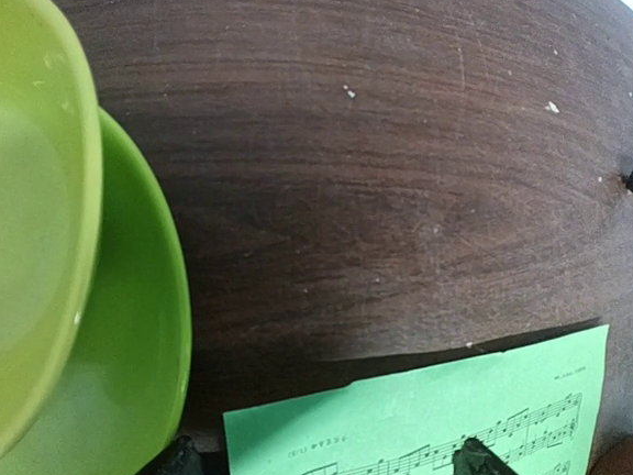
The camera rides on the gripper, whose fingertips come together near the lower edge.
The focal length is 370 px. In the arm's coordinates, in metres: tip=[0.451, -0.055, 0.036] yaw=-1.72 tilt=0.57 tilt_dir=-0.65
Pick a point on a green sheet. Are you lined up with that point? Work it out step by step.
Green sheet: pixel (356, 453)
Spot straight below the gripper: (308, 434)
Offset right in the image ~ 0.020 m
Offset up in the image ~ -0.012 m
Image right, in the arm's axes = (cos(yaw), sin(yaw)) = (cos(-1.72), sin(-1.72)) = (-0.149, -0.989)
Image up, in the arm's axes = (-sin(yaw), cos(yaw)) = (0.989, -0.149)
Move = offset right * image right + offset up * image up = 0.020 * (-0.149, -0.989) + (-0.012) * (0.989, -0.149) = (-0.015, -0.018) m
Goal = tip + move = (0.451, -0.055) + (-0.015, -0.018) = (0.436, -0.073) m
Distance to move = sqrt((-0.015)**2 + (-0.018)**2) = 0.023 m
Lined up (within 0.02 m)? 0.023 >= 0.02, so no
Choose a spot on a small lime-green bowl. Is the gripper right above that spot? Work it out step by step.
Small lime-green bowl: pixel (32, 145)
Spot straight below the gripper: (308, 434)
Offset right in the image ~ -0.088 m
Offset up in the image ~ 0.087 m
Image right, in the arm's axes = (cos(yaw), sin(yaw)) = (cos(-1.72), sin(-1.72)) = (-0.149, -0.989)
Image up, in the arm's axes = (-sin(yaw), cos(yaw)) = (0.989, -0.149)
Move = offset right * image right + offset up * image up = -0.088 * (-0.149, -0.989) + 0.087 * (0.989, -0.149) = (0.099, 0.074) m
Goal = tip + move = (0.451, -0.055) + (0.099, 0.074) = (0.550, 0.019) m
Distance to move = sqrt(0.099**2 + 0.074**2) = 0.124 m
Lined up (within 0.02 m)? 0.124 >= 0.02, so no
